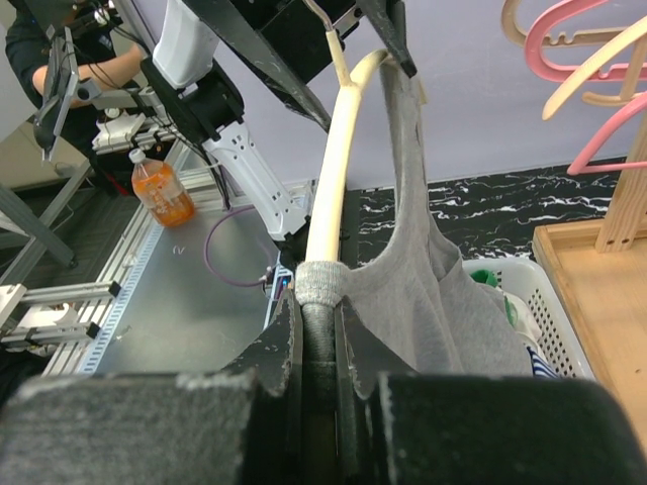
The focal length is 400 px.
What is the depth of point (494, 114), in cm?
82.4
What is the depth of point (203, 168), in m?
1.155
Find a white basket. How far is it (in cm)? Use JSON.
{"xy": [522, 277], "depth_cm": 57.1}
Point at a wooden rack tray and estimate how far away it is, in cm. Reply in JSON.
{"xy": [601, 287], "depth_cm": 61.6}
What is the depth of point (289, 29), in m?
0.263
